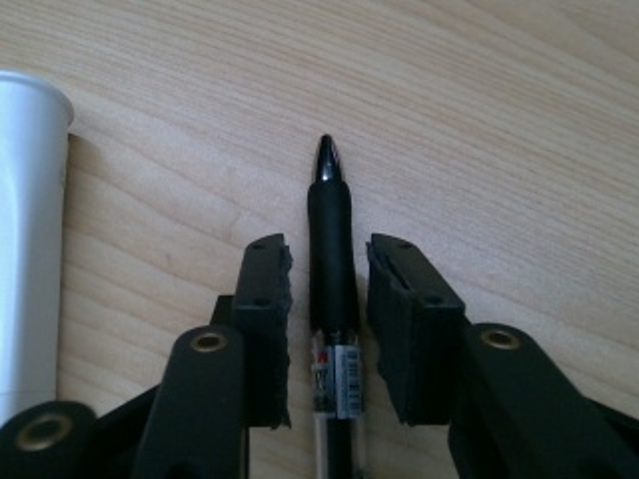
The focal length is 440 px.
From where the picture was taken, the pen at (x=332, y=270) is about nine centimetres away.
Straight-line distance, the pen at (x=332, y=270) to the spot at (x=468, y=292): five centimetres.
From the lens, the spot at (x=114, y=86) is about thirteen centimetres away.
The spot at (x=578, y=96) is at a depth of fourteen centimetres.
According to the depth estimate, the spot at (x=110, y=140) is thirteen centimetres from the camera.
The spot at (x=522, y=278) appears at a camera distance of twelve centimetres.
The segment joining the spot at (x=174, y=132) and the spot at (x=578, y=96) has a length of thirteen centimetres.
